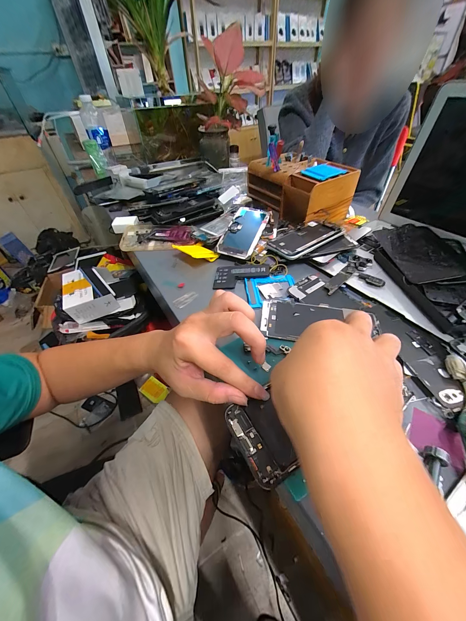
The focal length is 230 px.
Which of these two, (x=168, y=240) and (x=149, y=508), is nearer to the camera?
(x=149, y=508)

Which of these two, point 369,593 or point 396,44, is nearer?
point 369,593

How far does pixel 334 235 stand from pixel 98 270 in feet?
2.653

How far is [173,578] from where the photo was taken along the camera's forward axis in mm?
333

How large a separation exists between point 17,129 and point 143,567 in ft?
7.795

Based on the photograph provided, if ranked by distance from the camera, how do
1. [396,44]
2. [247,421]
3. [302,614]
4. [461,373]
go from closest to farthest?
[247,421] < [461,373] < [396,44] < [302,614]

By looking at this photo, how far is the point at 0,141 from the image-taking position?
1505mm

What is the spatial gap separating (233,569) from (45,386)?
751mm

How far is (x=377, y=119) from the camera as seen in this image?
663mm

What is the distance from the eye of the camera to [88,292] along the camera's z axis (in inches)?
30.30

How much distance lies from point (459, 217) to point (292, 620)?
121.8 cm

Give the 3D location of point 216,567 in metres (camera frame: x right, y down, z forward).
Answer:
(-0.047, 0.733, 0.657)

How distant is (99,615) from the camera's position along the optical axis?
0.230 meters

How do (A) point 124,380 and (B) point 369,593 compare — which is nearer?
(B) point 369,593

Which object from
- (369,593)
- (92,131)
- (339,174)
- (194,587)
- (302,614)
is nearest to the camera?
(369,593)

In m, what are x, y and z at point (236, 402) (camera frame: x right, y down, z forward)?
(0.003, 0.091, 0.230)

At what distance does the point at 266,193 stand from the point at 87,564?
0.678m

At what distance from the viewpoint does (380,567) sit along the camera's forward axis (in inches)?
3.02

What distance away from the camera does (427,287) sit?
0.334m

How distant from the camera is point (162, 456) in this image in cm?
40.3

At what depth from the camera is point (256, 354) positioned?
0.231 m

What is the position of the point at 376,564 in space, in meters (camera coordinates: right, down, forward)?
(0.048, 0.085, 0.077)

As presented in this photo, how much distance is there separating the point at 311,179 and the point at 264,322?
1.045ft
